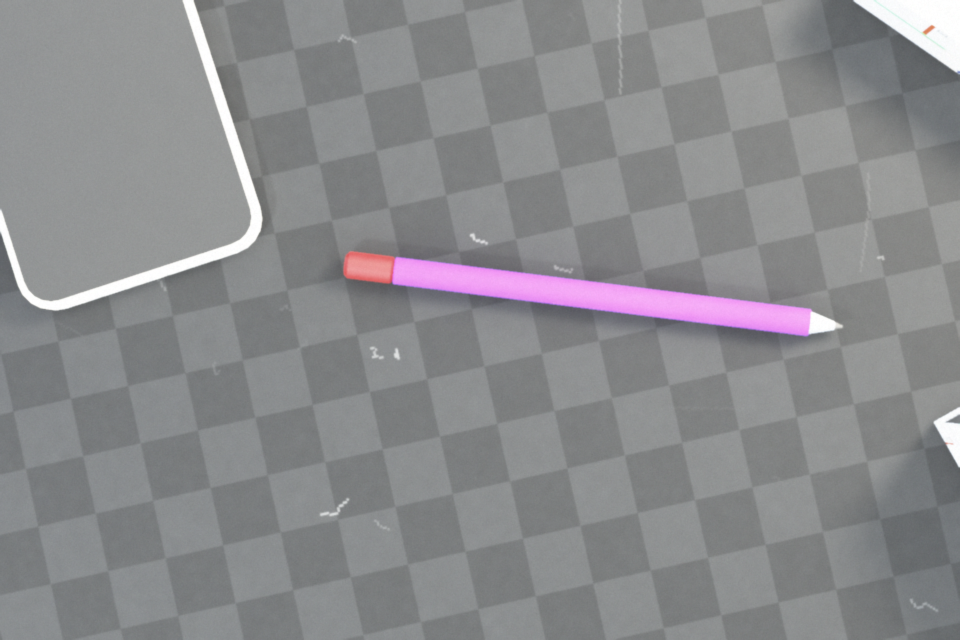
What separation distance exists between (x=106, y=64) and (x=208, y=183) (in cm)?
4.6

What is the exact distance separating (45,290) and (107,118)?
53 millimetres

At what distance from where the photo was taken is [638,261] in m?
0.571

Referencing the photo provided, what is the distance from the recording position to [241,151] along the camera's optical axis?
0.570 metres

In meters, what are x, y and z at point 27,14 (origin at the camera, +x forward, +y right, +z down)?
(0.565, -0.132, -0.089)

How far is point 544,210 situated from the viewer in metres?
0.571

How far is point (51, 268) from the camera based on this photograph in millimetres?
563

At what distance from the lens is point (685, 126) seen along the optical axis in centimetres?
57.2

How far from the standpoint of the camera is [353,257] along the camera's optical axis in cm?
56.4

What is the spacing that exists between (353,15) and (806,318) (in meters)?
0.160

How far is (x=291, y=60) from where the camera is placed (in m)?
0.573

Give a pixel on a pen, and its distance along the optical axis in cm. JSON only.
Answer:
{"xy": [585, 294], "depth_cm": 56.3}

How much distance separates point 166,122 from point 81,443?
0.320 feet

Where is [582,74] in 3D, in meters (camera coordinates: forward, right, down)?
(0.572, 0.030, -0.073)

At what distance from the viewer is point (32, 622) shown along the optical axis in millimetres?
568
